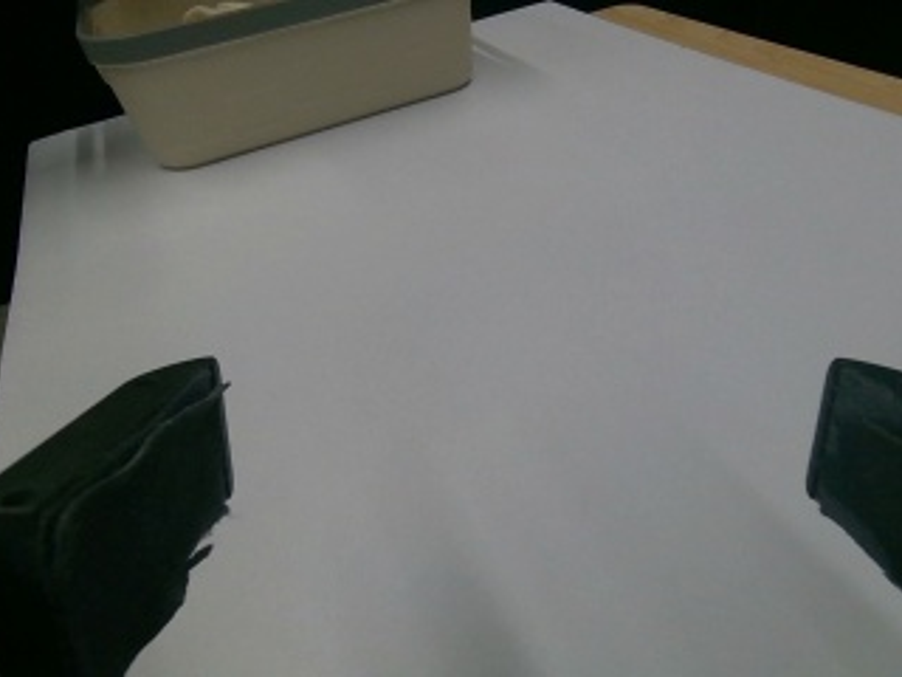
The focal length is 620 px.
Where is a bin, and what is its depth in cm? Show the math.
Pixel: (280, 71)
Edge pixels: (111, 84), (463, 84)
Apparent span = 463 - 111 = 352 px
Actual span ≈ 23.7 cm
Distance from the camera = focal length * actual span / apparent span = 620 * 23.7 / 352 = 41.7 cm
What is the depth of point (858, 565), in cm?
17.4
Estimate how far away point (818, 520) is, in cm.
18.5
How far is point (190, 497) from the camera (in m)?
0.072
